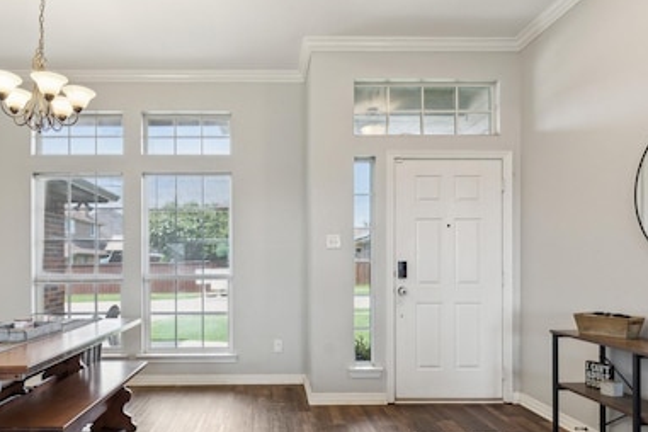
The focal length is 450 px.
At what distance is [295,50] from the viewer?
158 inches

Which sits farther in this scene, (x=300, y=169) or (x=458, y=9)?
(x=300, y=169)

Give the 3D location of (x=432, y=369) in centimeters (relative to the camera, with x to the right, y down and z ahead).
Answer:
(88, 128, 377)

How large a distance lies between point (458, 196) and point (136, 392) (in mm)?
3255

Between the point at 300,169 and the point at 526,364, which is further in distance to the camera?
the point at 300,169

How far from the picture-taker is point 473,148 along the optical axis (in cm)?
398

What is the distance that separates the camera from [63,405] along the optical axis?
2.18 meters

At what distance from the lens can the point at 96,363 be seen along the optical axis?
2951mm

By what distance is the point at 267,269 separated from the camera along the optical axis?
427 cm

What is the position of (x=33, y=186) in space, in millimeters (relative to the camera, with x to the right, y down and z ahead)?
(-2767, -282, 4056)

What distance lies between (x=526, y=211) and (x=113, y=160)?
12.0 feet

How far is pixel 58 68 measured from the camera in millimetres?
4077

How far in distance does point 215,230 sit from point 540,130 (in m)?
2.84

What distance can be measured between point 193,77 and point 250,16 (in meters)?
1.13

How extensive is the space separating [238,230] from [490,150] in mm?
2276

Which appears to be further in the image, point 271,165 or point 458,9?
point 271,165

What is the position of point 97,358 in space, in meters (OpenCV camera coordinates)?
(-1.61, 1.01, 2.98)

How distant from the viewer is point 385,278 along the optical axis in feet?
12.5

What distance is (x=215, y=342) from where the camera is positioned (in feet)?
13.8

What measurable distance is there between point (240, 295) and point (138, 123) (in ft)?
6.23

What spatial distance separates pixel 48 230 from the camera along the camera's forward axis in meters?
4.08
